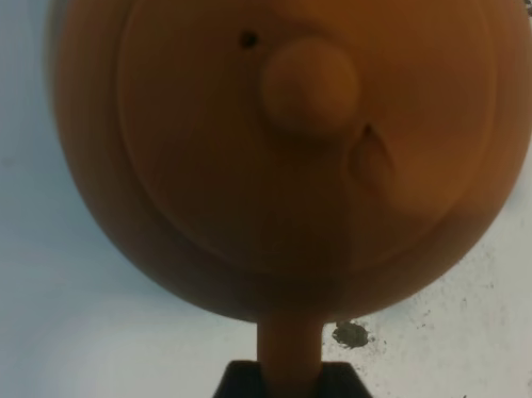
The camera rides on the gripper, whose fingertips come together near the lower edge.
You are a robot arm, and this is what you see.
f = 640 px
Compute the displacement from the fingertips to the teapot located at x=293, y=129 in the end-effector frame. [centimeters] left by 0.1 centimetres, up by 5.2 centimetres, back by 0.5 centimetres
